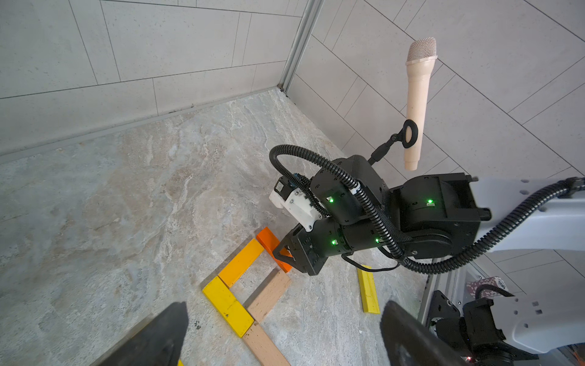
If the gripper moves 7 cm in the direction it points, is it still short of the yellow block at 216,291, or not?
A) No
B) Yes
B) Yes

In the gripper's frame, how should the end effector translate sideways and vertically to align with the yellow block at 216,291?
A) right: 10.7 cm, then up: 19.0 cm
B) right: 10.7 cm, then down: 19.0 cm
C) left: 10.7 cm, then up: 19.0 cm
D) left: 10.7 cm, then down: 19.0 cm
D) left: 10.7 cm, then down: 19.0 cm

